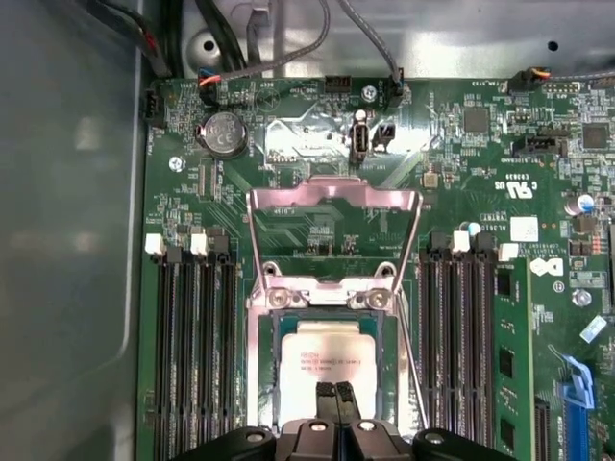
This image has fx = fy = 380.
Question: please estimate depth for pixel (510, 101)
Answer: 7.3 inches.

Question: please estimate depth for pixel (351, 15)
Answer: 5.2 inches.

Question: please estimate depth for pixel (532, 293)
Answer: 7.1 inches.

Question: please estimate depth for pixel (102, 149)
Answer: 6.1 inches.

